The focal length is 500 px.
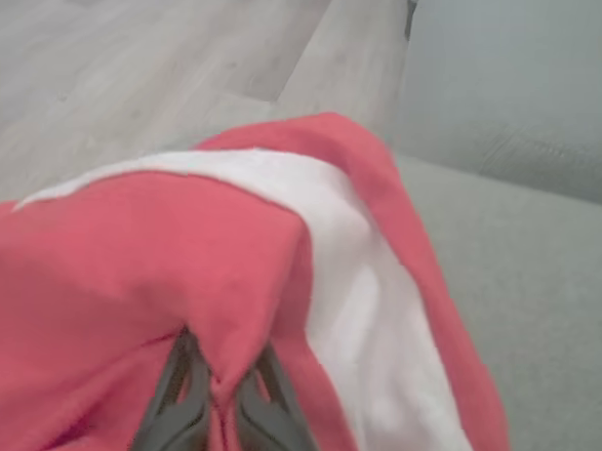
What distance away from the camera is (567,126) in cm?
52.5

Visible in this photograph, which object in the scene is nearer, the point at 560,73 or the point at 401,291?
the point at 401,291

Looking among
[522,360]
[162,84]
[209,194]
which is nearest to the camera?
[209,194]

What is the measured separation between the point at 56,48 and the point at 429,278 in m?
1.365

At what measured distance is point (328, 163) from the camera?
13.4cm

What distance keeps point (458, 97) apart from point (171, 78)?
2.620 feet

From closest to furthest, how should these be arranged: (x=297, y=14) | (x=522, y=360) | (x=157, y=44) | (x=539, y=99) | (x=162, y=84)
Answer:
(x=522, y=360)
(x=539, y=99)
(x=162, y=84)
(x=157, y=44)
(x=297, y=14)

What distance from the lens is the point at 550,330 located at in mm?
248

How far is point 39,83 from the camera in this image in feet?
3.577

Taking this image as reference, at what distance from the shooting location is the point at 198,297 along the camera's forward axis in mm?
90

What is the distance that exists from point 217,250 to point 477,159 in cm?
48.7

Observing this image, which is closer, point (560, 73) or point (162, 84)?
point (560, 73)

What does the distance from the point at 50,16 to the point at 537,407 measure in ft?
5.082

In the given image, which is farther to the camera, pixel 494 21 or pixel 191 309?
pixel 494 21

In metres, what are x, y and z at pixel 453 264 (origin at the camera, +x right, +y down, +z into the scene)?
(0.078, 0.021, 0.275)

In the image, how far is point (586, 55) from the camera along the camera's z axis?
2.090 ft

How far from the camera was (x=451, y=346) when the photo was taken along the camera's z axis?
111 mm

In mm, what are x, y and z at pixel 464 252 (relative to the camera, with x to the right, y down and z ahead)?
(87, 16, 287)

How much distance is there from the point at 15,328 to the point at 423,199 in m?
0.264

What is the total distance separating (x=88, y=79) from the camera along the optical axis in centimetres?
114.5

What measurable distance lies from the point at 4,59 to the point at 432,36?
944 millimetres

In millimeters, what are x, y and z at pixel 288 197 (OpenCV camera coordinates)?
(-3, -6, 111)

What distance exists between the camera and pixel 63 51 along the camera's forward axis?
4.020ft
